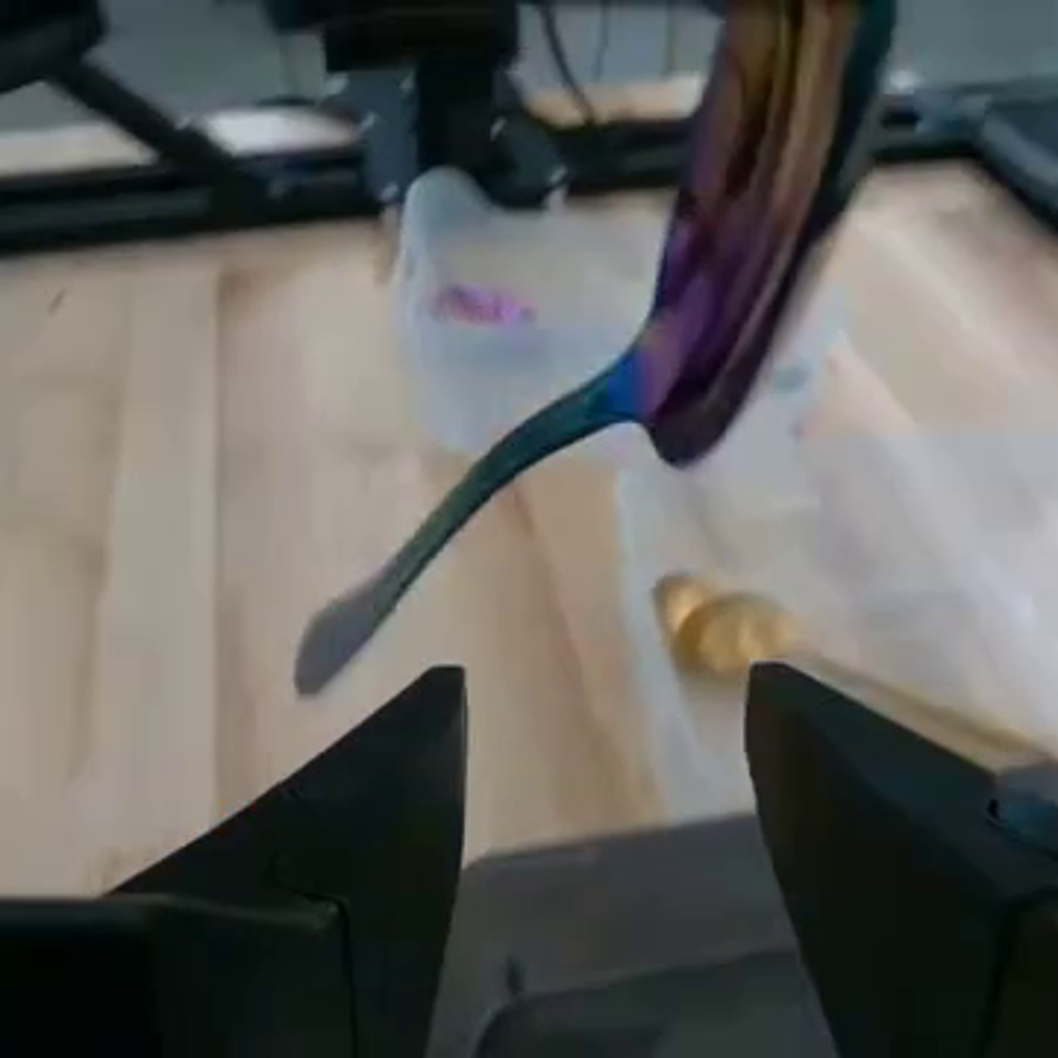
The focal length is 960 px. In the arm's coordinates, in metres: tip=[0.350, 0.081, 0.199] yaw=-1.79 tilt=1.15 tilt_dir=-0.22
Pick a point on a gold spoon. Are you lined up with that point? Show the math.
Gold spoon: at (718, 624)
Where the gripper would land, going straight down: below the image
Offset right in the image ~ 0.062 m
Offset up in the image ~ 0.176 m
Image right, in the arm's axes = (cos(yaw), sin(yaw)) = (cos(-1.79), sin(-1.79)) = (-0.217, -0.976)
Image up, in the arm's axes = (-sin(yaw), cos(yaw)) = (0.976, -0.217)
Move = offset right * image right + offset up * image up = 0.062 * (-0.217, -0.976) + 0.176 * (0.976, -0.217) = (0.158, -0.099) m
New position = tip + move = (0.350, 0.081) + (0.158, -0.099) = (0.508, -0.018) m
Length of the move = sqrt(0.158**2 + (-0.099)**2) = 0.186 m
Lined up (within 0.02 m)? 0.186 >= 0.02, so no
